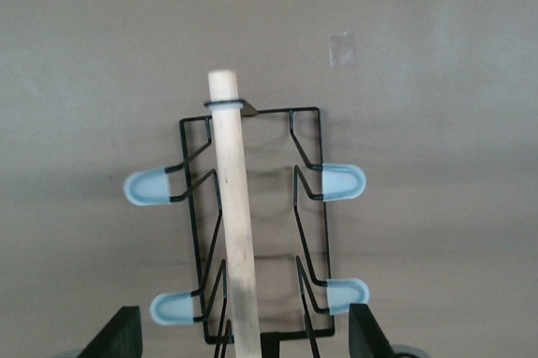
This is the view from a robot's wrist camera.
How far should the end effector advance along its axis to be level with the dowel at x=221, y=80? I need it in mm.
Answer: 17 mm
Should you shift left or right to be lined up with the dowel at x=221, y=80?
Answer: left
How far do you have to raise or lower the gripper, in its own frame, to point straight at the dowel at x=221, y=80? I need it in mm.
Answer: up 106 mm
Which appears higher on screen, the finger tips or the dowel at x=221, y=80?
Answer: the dowel at x=221, y=80
